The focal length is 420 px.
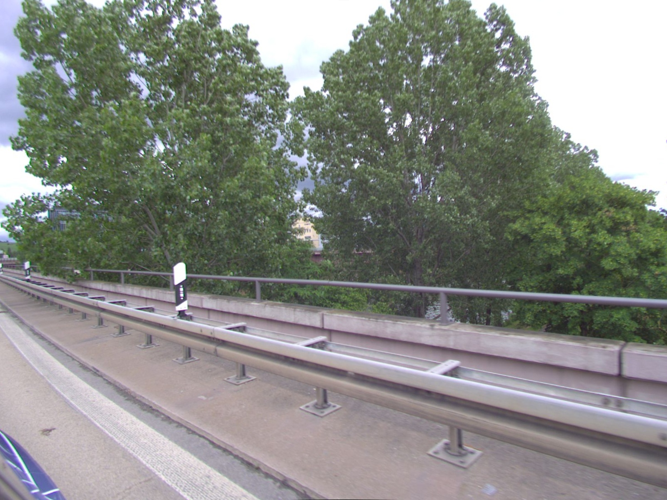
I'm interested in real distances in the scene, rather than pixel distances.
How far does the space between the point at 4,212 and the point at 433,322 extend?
22.1 metres

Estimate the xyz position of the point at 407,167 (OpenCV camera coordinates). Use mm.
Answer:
(4055, -4386, 22701)

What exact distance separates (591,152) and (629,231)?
118 ft

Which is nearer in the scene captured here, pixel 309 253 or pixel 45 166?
pixel 45 166

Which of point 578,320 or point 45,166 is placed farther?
point 578,320

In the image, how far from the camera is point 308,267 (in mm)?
19808

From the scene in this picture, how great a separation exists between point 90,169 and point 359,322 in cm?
1307

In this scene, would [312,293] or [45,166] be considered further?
[312,293]

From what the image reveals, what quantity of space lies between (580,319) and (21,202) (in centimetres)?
2236

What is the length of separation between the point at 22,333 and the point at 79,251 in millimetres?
4860

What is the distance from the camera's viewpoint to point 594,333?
20.0m

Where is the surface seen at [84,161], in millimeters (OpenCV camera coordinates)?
(-7761, -2683, 13226)

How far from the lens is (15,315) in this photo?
1106cm

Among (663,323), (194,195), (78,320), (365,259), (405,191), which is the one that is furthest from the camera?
(365,259)

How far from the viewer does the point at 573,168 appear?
44.5 m

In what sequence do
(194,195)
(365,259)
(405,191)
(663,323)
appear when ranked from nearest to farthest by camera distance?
(194,195), (663,323), (405,191), (365,259)

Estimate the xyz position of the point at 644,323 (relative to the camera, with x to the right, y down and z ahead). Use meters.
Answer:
(13.03, 3.00, 17.03)

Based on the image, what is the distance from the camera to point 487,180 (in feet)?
71.9

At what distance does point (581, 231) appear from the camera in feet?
58.7

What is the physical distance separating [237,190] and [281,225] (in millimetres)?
6025

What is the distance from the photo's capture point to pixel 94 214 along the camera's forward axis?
14834 mm

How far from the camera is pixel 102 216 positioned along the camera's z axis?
15.6m

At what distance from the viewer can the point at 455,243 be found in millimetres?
21085
